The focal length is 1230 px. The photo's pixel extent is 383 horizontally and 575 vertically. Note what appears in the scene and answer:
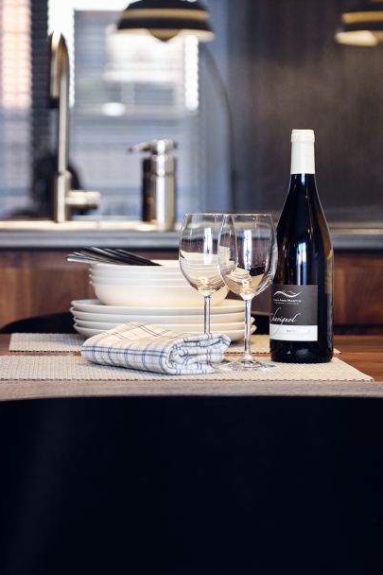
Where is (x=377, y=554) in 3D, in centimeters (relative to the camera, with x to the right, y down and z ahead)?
(17, 25, 118)

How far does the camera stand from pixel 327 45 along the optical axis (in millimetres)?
3669

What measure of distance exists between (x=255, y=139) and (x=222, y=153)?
109 millimetres

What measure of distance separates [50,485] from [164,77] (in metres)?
2.65

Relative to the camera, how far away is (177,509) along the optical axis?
1148mm

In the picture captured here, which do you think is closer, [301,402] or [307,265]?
[301,402]

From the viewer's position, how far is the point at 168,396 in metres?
1.14

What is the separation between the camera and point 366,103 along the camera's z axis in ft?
12.1

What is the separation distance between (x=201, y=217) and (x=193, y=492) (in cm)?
46

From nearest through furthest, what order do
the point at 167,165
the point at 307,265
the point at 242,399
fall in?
the point at 242,399 < the point at 307,265 < the point at 167,165

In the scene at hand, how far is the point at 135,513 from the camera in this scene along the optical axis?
3.77ft

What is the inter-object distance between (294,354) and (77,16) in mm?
2240

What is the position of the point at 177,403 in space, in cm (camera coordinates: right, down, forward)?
(-1, 11, 113)

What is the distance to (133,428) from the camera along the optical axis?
113 cm

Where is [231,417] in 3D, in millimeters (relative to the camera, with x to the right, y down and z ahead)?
(36, 119, 1131)

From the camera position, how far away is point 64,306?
2.92 m

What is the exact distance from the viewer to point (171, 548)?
1154mm

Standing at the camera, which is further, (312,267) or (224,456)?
(312,267)

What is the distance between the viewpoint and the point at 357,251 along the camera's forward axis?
2.99 metres

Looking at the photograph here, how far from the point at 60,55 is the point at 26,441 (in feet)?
7.75

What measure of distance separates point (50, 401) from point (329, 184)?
2.63 meters

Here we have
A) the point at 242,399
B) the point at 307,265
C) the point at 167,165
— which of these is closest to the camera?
the point at 242,399

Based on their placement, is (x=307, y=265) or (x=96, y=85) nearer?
(x=307, y=265)
